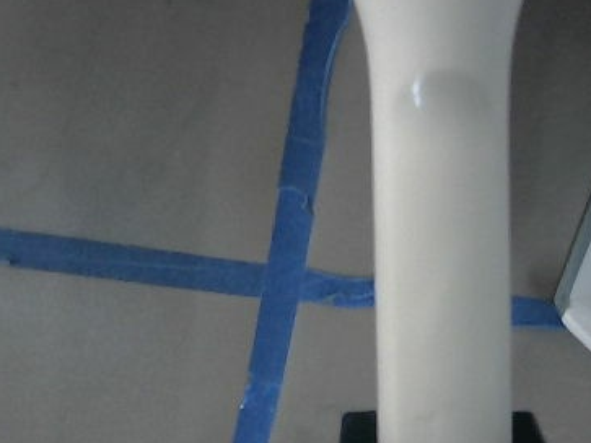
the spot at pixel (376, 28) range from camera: 13 centimetres
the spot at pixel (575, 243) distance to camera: 20 centimetres
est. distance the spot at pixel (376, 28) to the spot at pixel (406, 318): 5 centimetres
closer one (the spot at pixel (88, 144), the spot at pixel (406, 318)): the spot at pixel (406, 318)
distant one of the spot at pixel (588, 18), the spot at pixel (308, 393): the spot at pixel (308, 393)
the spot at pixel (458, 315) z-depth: 13 centimetres
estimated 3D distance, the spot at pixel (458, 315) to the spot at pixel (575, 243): 9 centimetres
